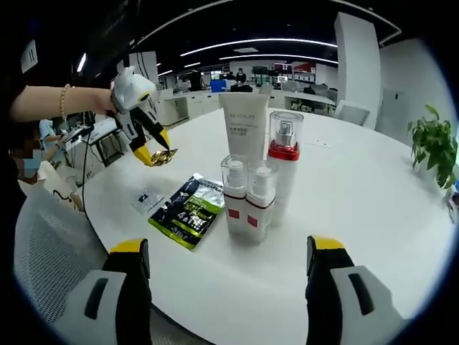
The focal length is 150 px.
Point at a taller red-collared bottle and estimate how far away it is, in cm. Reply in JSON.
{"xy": [284, 154], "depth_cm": 16.3}
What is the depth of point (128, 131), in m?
0.249
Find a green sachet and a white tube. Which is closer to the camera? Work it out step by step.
Green sachet: at (188, 208), depth ≈ 27.1 cm
White tube: at (245, 129), depth ≈ 18.1 cm
Comparison: 18.1 < 27.1
Closer: white tube
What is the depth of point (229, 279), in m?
0.163
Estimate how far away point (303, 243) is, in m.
0.193
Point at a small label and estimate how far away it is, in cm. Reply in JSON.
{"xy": [147, 198], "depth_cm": 31.0}
